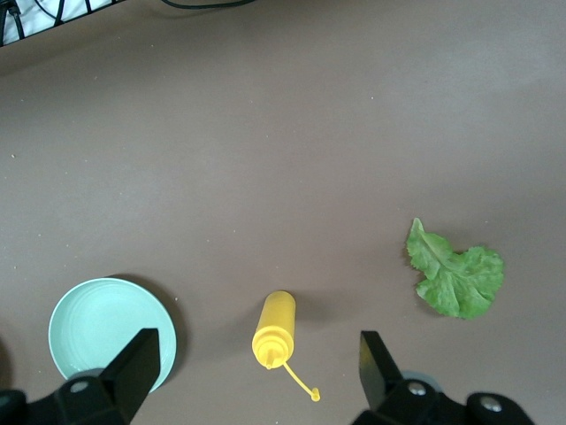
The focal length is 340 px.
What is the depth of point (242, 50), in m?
0.49
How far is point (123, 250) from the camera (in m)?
0.53
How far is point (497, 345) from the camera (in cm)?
51.4
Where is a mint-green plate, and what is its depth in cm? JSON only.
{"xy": [103, 327], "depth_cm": 53.5}
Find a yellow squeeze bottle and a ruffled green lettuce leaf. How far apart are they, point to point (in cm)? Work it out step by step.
Yellow squeeze bottle: at (275, 325), depth ≈ 39.3 cm
Ruffled green lettuce leaf: at (455, 274), depth ≈ 49.5 cm
Difference in the image plane ≈ 26.3 cm
Depth difference = 49.5 − 39.3 = 10.2 cm
Straight-line distance = √(difference in the image plane² + depth difference²) = √(26.3² + 10.2²) = 28.2 cm
